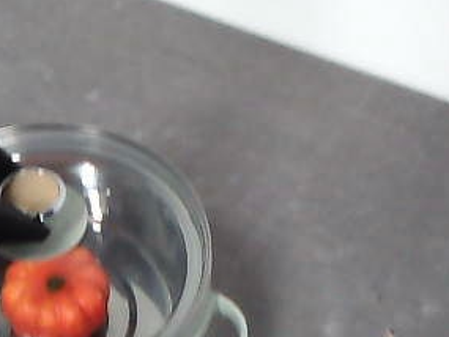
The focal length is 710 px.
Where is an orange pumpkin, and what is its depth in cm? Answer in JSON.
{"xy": [55, 298], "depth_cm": 50.9}
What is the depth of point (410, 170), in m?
0.72
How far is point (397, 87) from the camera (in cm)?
80.0
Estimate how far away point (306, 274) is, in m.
0.64
